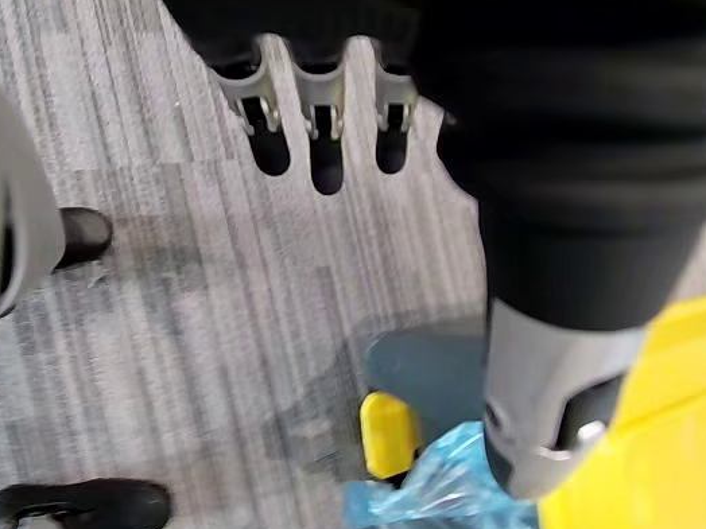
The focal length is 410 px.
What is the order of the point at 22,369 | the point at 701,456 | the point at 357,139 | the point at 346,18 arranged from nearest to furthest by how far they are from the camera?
the point at 346,18 < the point at 701,456 < the point at 22,369 < the point at 357,139

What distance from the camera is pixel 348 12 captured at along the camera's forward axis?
6.2 centimetres

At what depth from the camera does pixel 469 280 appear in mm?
702

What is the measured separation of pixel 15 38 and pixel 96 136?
0.141 meters

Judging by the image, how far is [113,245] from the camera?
51.3 centimetres

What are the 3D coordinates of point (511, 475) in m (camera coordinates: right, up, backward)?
(0.043, -0.056, -0.108)

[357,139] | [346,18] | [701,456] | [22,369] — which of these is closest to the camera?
[346,18]

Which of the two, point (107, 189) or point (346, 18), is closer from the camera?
point (346, 18)

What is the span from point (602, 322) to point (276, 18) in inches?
2.96

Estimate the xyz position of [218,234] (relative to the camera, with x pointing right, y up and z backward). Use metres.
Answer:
(-0.181, 0.041, -0.558)

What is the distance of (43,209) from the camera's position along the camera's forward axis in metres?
0.254

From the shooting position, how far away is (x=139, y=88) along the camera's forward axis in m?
0.536

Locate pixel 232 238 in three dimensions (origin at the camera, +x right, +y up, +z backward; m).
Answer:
(-0.164, 0.036, -0.564)

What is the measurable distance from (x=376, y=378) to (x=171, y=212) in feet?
1.183

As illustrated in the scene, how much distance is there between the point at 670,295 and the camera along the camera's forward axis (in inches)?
2.71

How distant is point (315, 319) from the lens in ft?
1.949

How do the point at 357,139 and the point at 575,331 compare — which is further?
the point at 357,139

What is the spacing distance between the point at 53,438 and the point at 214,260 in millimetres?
264

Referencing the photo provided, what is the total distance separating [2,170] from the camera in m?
0.194

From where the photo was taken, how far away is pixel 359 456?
0.598 m

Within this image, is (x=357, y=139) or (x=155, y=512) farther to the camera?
(x=357, y=139)

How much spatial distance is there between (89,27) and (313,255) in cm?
40.3

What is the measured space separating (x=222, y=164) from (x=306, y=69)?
468mm
